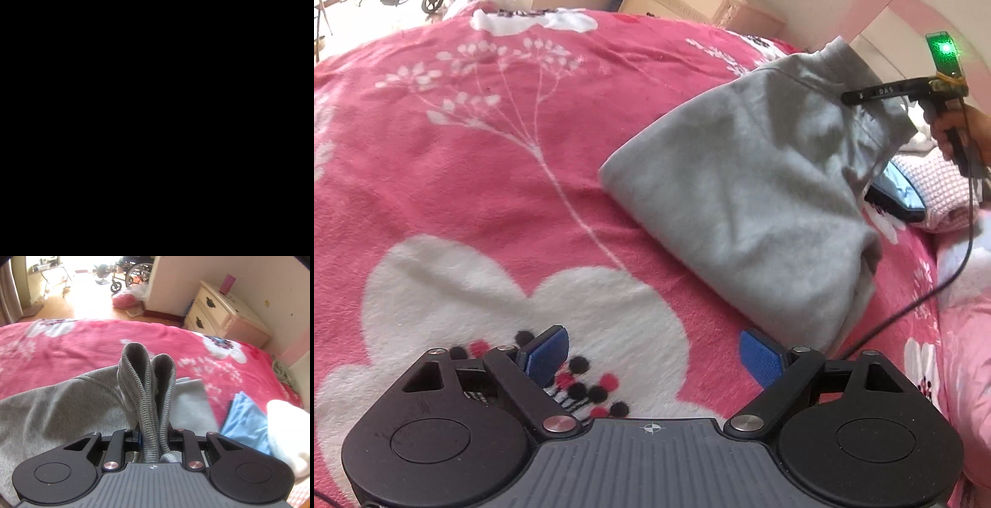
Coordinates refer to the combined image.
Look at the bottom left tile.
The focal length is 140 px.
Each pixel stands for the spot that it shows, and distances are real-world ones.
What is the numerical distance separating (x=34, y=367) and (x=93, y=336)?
0.18m

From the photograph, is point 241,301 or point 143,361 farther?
point 241,301

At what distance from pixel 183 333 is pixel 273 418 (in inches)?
14.91

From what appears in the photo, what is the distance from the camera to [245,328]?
0.64 m

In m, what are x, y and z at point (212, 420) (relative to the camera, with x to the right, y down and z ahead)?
(0.127, 0.066, 0.291)

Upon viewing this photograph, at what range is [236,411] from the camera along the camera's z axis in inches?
11.80

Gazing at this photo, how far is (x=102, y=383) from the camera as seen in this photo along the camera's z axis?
0.576ft

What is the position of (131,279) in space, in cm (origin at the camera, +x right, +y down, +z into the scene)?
(-25.6, -128.0, 132.0)

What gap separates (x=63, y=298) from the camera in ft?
4.19

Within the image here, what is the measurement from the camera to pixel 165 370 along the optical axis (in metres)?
0.12

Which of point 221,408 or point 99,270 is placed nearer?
point 221,408

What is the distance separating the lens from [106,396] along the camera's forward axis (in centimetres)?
17.4

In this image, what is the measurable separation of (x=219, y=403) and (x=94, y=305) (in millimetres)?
1557

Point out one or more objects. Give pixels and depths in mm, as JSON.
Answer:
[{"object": "ribbed hem", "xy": [149, 391], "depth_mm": 106}]

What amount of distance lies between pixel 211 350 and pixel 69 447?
45.6 cm

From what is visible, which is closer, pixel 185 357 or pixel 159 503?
pixel 159 503

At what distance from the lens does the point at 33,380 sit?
249 millimetres

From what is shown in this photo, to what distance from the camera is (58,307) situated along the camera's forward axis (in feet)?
3.86
